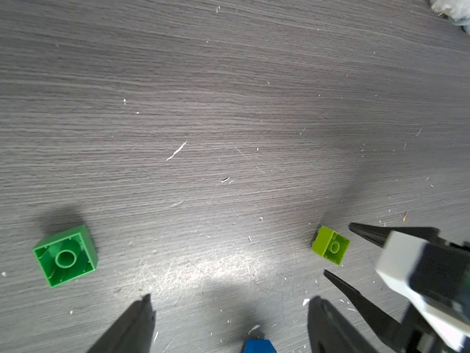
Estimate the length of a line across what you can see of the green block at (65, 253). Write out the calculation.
True size ≈ 3.4 cm
Edges: (57, 233), (75, 277)
Apparent size = √((75 − 57)² + (277 − 233)²) = 48 px
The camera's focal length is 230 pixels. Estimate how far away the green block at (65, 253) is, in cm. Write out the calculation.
Depth = focal length × true size ÷ apparent size = 230 × 3.4 ÷ 48 = 16.3 cm
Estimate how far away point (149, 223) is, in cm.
21.3
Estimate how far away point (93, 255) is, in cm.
18.6
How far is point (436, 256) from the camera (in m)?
0.14
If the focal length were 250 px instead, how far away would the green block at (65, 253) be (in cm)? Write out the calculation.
Depth = focal length × true size ÷ apparent size = 250 × 3.4 ÷ 48 = 17.7 cm
